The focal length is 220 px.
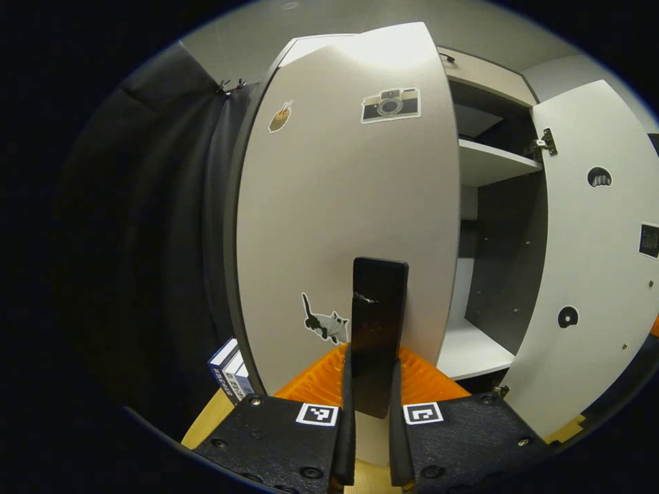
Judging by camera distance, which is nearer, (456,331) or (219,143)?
(456,331)

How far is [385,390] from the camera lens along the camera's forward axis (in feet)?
0.330

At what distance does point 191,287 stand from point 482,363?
913mm

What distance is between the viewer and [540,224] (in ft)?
0.845

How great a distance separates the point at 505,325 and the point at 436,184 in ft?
1.490

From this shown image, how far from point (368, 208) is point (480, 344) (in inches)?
19.10

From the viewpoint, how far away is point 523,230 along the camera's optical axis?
0.313m

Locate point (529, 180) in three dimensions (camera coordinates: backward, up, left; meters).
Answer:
(-0.283, 0.159, -0.390)

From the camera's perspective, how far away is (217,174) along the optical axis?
721 mm

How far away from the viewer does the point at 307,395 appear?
3.00 inches

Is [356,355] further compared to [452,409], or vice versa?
[356,355]

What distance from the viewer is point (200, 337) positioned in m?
0.689

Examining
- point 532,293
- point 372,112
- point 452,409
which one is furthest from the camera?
point 532,293

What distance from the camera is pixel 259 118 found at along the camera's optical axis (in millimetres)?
238

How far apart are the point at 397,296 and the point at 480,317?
0.540 metres

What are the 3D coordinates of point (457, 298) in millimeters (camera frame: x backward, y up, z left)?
(-543, -174, -367)

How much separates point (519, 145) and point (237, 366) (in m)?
0.878

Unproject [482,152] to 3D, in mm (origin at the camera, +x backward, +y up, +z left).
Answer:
(-272, 188, -250)

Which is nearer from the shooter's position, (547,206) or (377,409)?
(377,409)

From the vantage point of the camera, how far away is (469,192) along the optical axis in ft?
1.640

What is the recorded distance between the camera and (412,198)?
0.425 ft

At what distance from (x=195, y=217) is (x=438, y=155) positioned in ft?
2.716

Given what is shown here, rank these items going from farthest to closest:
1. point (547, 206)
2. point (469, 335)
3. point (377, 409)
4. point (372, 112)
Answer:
point (469, 335), point (547, 206), point (372, 112), point (377, 409)
